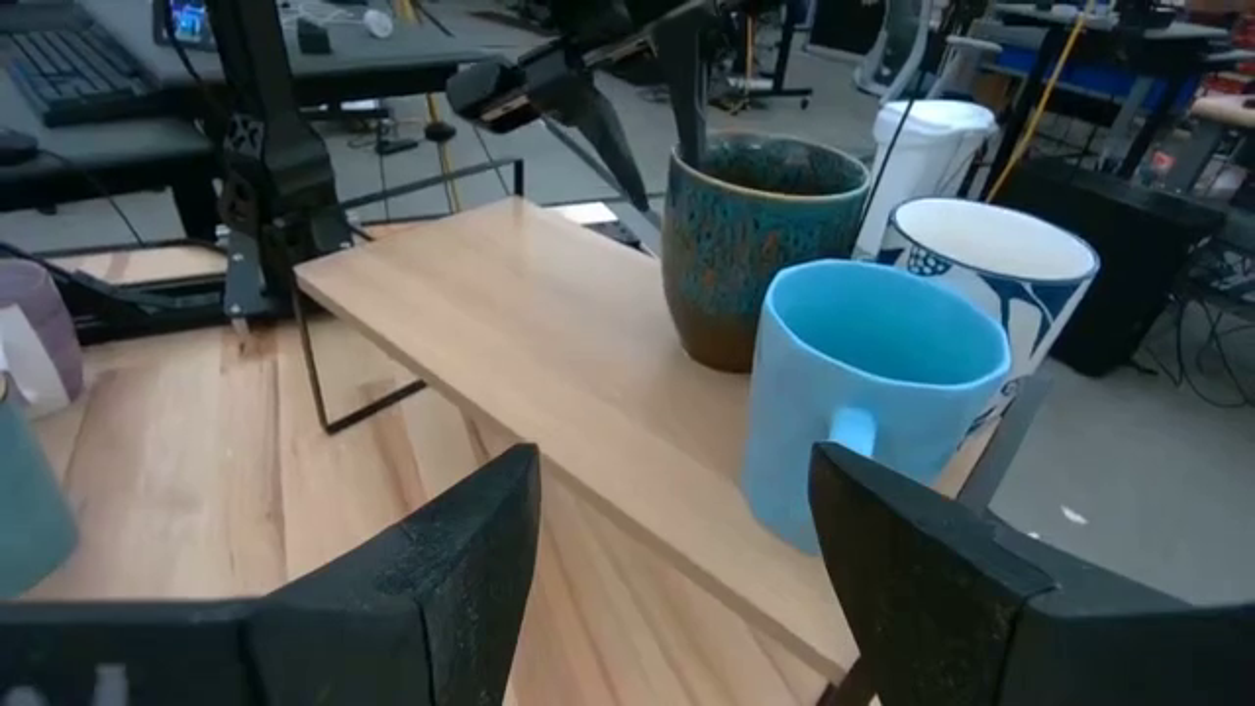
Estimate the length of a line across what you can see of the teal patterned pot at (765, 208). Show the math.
True size ≈ 12.9 cm
Edges: (747, 369), (773, 135)
Apparent size = √((773 − 747)² + (369 − 135)²) = 235 px
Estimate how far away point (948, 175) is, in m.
2.525
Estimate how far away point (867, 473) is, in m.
0.092
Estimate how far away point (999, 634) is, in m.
0.062
